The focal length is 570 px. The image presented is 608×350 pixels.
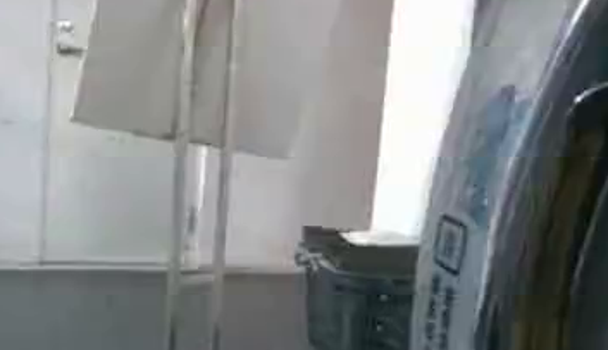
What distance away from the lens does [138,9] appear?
1.284 m

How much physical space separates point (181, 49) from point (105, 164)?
1.922 meters

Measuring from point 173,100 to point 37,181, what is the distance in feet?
6.465

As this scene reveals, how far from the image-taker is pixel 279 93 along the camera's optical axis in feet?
5.100

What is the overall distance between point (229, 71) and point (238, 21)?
0.118 meters

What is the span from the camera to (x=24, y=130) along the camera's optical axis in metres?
3.036

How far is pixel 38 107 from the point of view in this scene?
3.056 m

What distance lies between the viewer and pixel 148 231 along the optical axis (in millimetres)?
3145

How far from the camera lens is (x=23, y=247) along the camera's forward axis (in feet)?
9.851

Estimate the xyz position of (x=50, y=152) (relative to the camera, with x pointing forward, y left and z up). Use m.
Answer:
(3.052, 1.241, 0.098)

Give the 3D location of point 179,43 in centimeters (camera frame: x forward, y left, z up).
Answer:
(134.7, 26.7, 28.4)

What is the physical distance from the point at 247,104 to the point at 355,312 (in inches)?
23.39

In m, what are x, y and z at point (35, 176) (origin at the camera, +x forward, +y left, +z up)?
(3.039, 1.315, -0.021)

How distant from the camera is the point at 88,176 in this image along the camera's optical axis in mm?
3088

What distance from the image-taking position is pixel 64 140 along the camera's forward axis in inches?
120.71

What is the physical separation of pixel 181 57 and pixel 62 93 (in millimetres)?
1966

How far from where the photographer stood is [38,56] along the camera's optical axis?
10.082 ft
